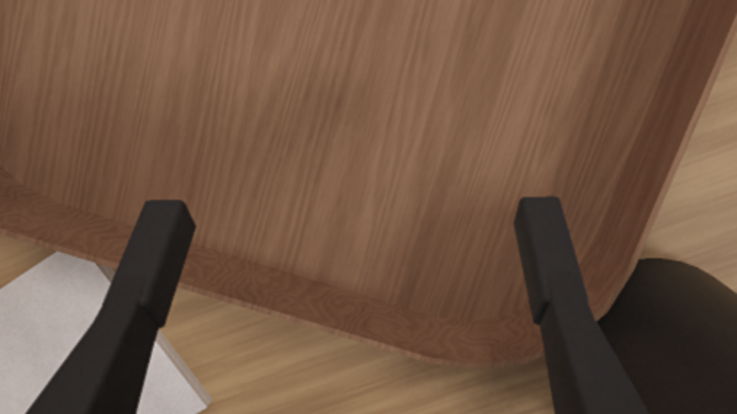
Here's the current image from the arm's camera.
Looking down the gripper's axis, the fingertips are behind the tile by 1.6 centimeters.
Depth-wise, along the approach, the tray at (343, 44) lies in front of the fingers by 7.9 centimeters.
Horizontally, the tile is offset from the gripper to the left.
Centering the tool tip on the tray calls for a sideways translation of 0.8 centimeters left.
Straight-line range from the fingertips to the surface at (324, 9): 8.7 centimeters.
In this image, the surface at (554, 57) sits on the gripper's right.
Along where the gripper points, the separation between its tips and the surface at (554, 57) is 7.3 centimeters.
